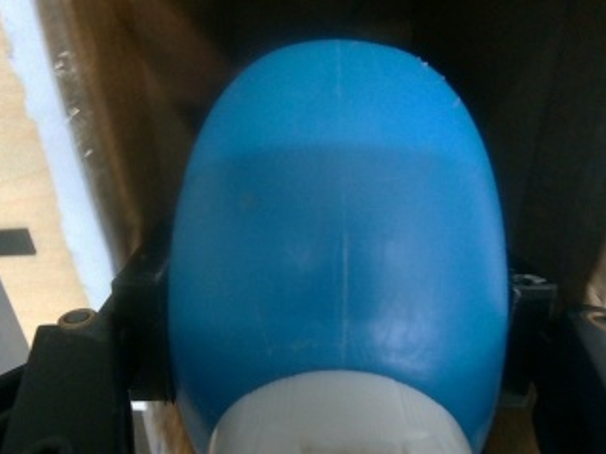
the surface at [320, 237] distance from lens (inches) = 2.6
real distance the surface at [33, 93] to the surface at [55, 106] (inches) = 0.5
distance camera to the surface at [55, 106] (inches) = 9.0
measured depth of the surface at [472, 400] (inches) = 2.7
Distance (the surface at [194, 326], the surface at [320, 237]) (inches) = 1.0
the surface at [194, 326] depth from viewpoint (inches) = 2.7
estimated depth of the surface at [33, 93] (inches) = 8.7
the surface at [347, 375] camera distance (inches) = 2.4
